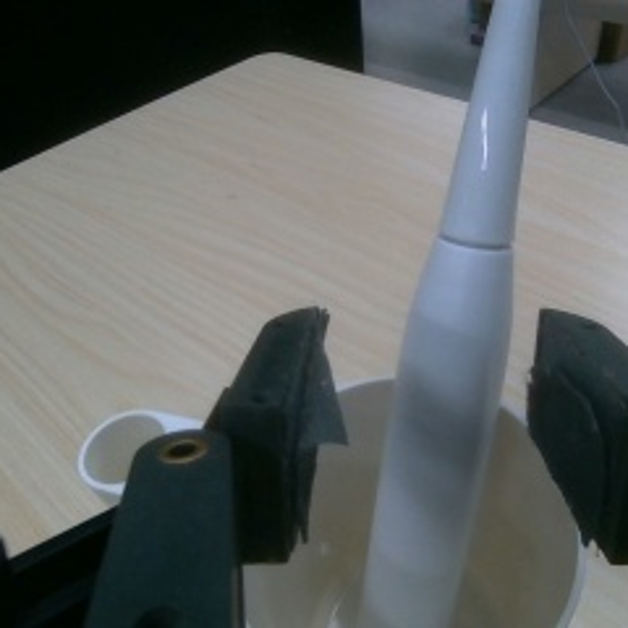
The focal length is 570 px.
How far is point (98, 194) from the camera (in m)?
0.401
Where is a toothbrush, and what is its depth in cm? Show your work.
Pixel: (451, 367)
Opposite edges: (411, 307), (509, 324)
Span in the image = √((509 - 411)² + (324 - 307)²) = 99 px
Real span ≈ 2.0 cm
Depth = focal length × real span / span in the image = 570 × 2.0 / 99 = 11.5 cm
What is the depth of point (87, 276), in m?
0.338
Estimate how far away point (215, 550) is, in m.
0.052
